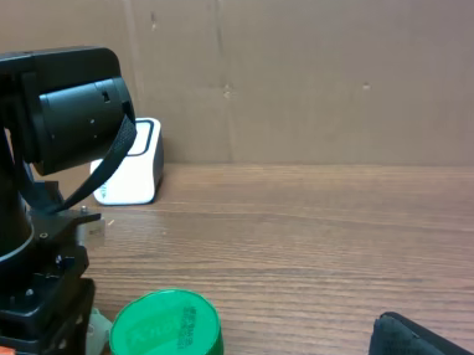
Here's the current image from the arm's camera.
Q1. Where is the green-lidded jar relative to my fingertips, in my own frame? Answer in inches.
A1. Left: 0.3 inches, then down: 4.1 inches, then forward: 3.9 inches

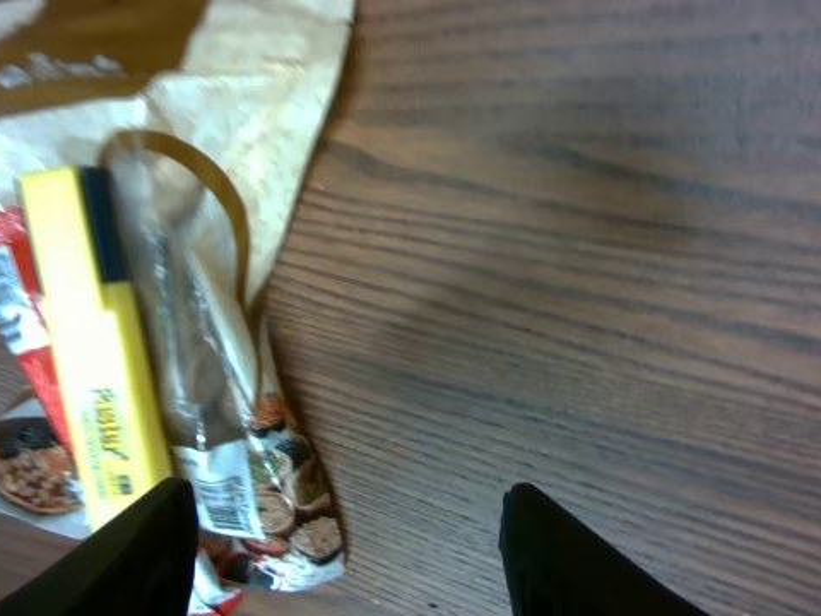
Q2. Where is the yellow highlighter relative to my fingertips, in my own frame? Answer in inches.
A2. Left: 2.9 inches, then up: 0.2 inches, then forward: 2.6 inches

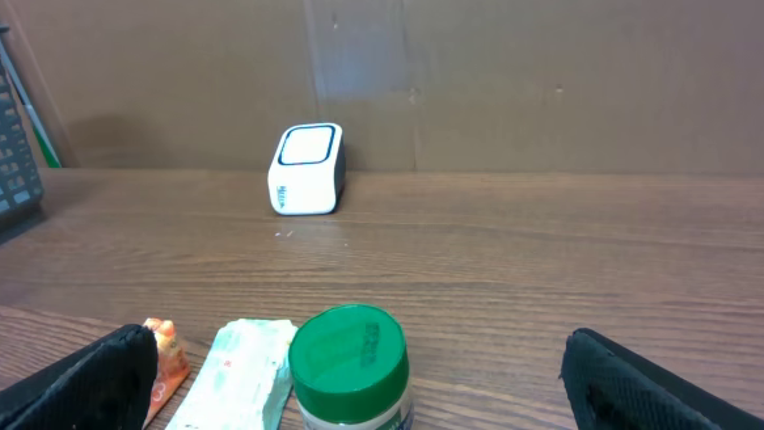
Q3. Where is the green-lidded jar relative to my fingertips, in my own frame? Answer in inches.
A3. Left: 0.3 inches, then down: 4.1 inches, then forward: 3.8 inches

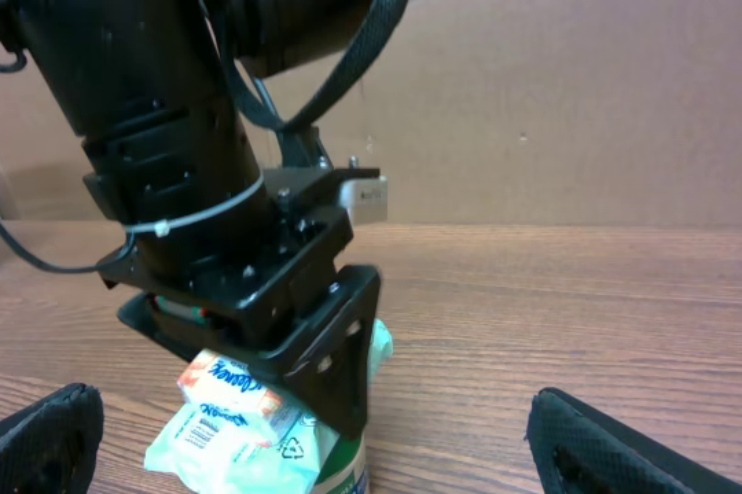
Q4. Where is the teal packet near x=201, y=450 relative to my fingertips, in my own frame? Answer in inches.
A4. Left: 1.8 inches, then down: 3.0 inches, then forward: 2.1 inches

